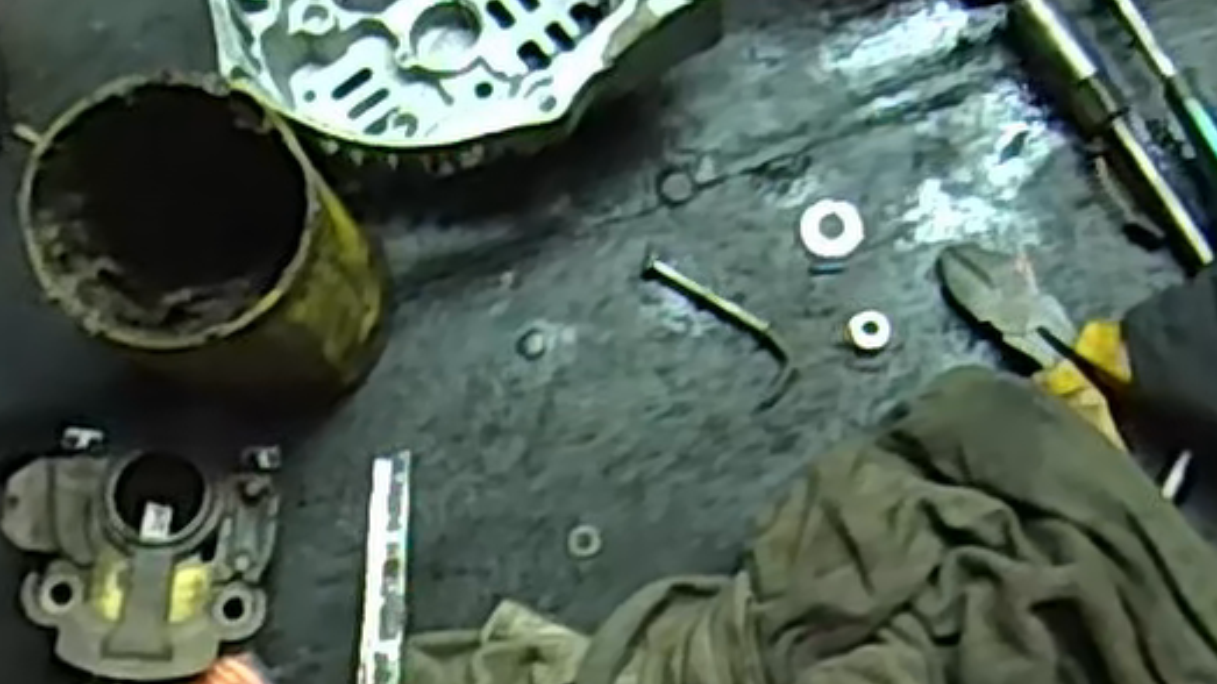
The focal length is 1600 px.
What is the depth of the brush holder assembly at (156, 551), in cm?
47.6
